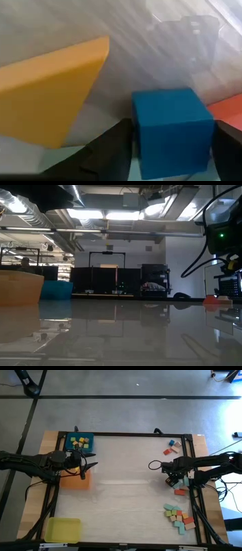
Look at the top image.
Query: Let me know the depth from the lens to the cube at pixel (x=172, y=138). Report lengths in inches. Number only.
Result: 3.5
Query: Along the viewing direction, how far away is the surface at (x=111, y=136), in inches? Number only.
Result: 3.2
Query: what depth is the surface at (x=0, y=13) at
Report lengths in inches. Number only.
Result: 4.0
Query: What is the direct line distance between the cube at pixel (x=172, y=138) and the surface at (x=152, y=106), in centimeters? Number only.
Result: 1.8
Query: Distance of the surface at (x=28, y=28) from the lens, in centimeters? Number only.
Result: 10.4
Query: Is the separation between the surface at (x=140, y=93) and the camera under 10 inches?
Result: yes
